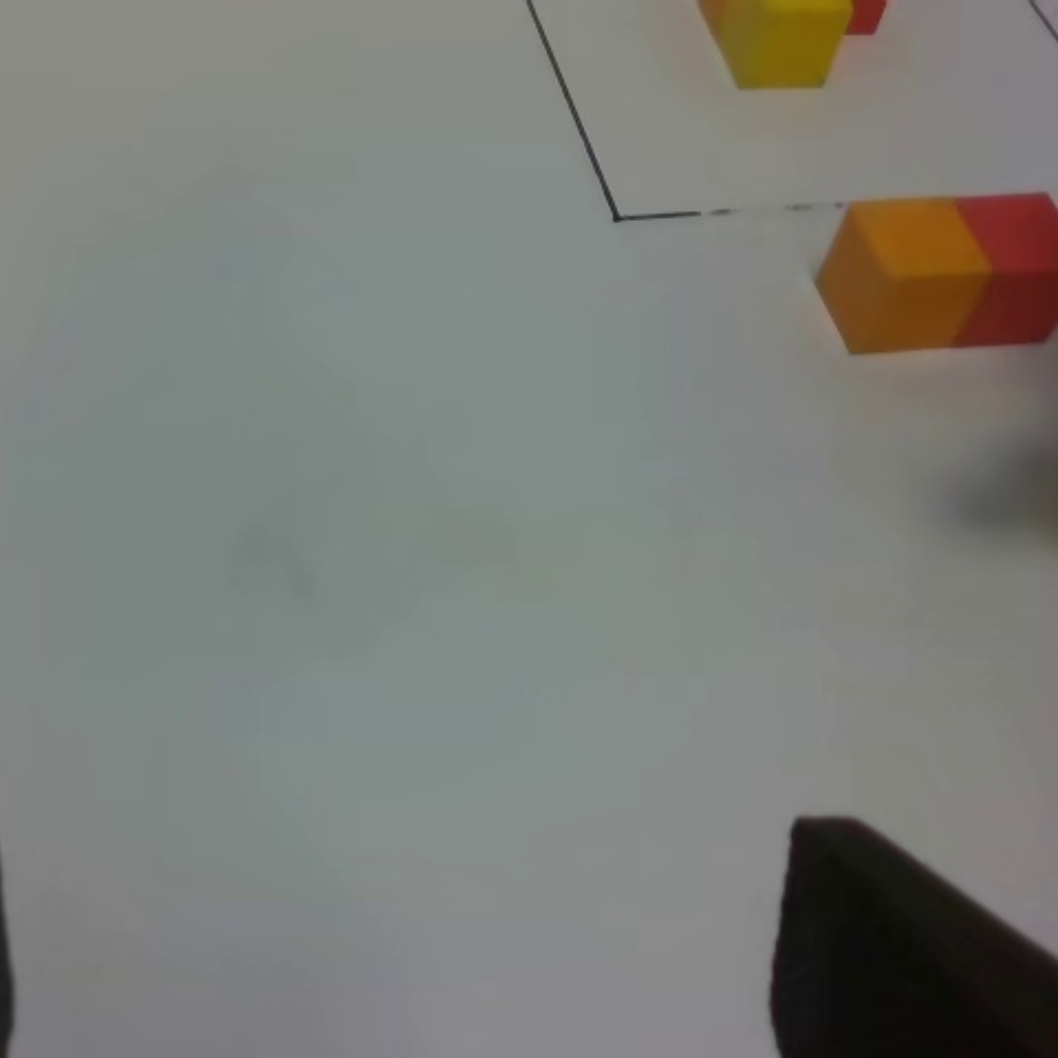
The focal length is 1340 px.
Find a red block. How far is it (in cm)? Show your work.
Location: (1015, 230)
Endpoints: (1008, 197), (1008, 344)
Size in pixels = 344 - 197 = 147 px
True size ~ 5.4 cm
Depth = focal length * true size / size in pixels = 1340 * 5.4 / 147 = 49.2 cm
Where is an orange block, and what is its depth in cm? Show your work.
Location: (902, 281)
Endpoints: (818, 281), (989, 269)
Size in pixels = sqrt((989 - 818)**2 + (281 - 269)**2) = 171 px
True size ~ 6.2 cm
Depth = focal length * true size / size in pixels = 1340 * 6.2 / 171 = 48.6 cm
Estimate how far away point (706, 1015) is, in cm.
35.3
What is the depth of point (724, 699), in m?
0.411
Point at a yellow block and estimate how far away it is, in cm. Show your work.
Location: (781, 42)
Endpoints: (721, 44), (838, 44)
Size in pixels = 838 - 721 = 117 px
True size ~ 5.0 cm
Depth = focal length * true size / size in pixels = 1340 * 5.0 / 117 = 57.3 cm
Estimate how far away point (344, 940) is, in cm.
36.2
